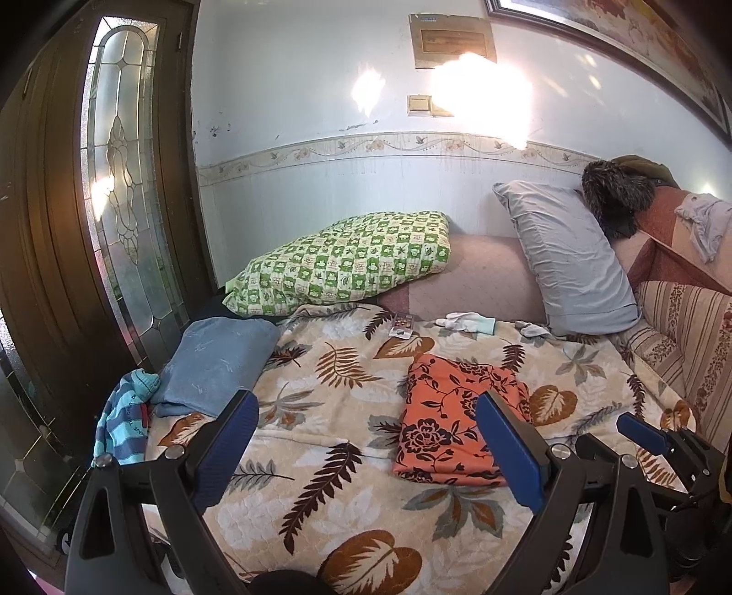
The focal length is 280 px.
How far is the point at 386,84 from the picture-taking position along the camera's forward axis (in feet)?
2.607

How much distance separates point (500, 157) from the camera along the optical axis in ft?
2.769

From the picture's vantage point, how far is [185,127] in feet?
2.782

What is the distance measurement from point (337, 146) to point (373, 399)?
0.924 metres

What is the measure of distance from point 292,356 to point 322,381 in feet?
0.405

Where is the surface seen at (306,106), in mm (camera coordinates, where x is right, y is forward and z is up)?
(-236, 882, 840)

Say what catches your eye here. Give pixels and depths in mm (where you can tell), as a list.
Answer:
- grey pillow (567,261): 649 mm
- folded blue towel (215,362): 574 mm
- green checked pillow (342,261): 767 mm
- crumpled striped garment (123,420)

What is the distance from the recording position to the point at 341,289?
76.6 centimetres

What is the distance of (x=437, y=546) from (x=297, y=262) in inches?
29.12

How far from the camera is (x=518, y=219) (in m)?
0.779

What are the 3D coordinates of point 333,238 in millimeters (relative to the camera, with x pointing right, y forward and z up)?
(-99, 840, 237)

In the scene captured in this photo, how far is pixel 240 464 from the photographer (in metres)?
0.400

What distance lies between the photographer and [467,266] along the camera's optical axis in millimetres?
806

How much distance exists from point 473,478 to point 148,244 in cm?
123.7

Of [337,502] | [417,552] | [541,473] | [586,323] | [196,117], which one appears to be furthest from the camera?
[196,117]

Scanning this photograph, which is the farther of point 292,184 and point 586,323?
point 292,184

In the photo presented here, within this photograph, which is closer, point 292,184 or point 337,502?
point 337,502

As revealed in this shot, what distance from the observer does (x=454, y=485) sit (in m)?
0.367
